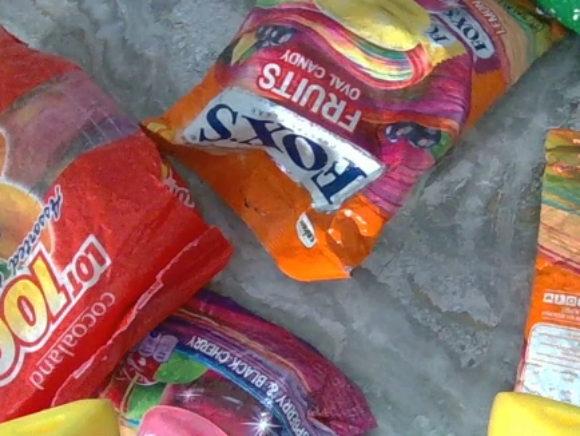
[request] what side of the orange packet at pixel (352, 92) is the gripper on, horizontally speaking, in this image?
[reply] left
[request] On which side of the gripper's jaws does the red packet at pixel (16, 253) appear in the photo, left or right?
[reply] left
[request] To get to the orange packet at pixel (352, 92), what vertical direction in the photo does the red packet at pixel (16, 253) need to move in?
[reply] up
